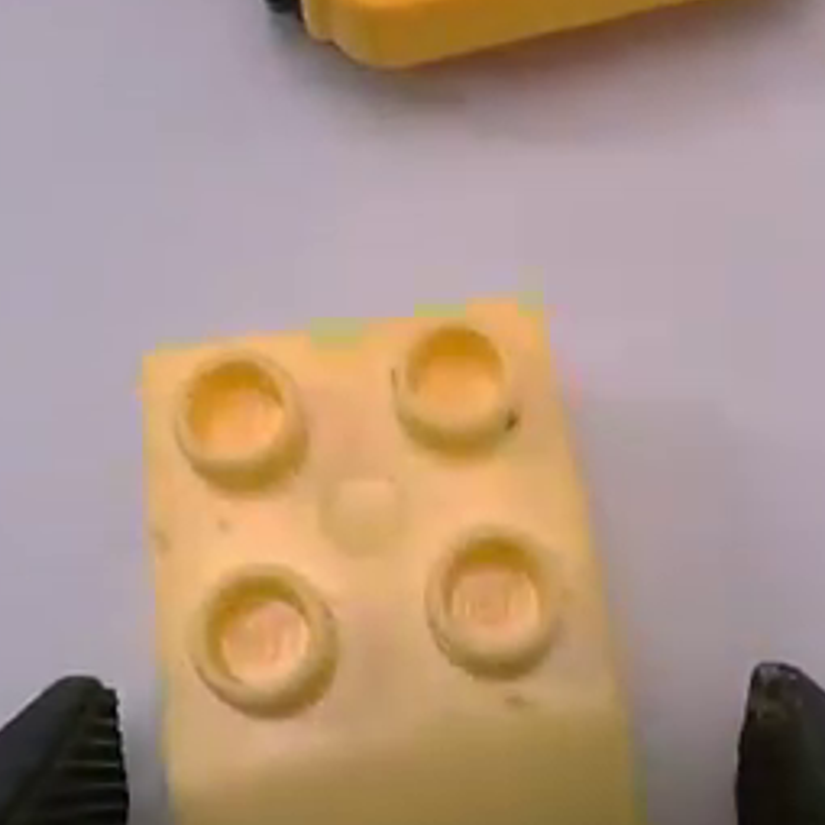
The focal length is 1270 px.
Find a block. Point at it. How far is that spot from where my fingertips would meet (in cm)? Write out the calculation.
Where the fingertips would meet: pixel (427, 745), depth ≈ 9.5 cm
Block: pixel (396, 716), depth ≈ 8.5 cm
Forward = object depth - fingertip depth = 8.5 - 9.5 = -1.0 cm
Right of the fingertips ≈ -0.2 cm
Down from the fingertips ≈ -0.5 cm
Straight-line distance = sqrt(forward^2 + right^2 + down^2) = sqrt((-1.0)^2 + (-0.2)^2 + (-0.5)^2) = 1.1 cm
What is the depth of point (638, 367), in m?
0.118
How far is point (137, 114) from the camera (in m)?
0.133
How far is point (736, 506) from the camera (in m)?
0.112
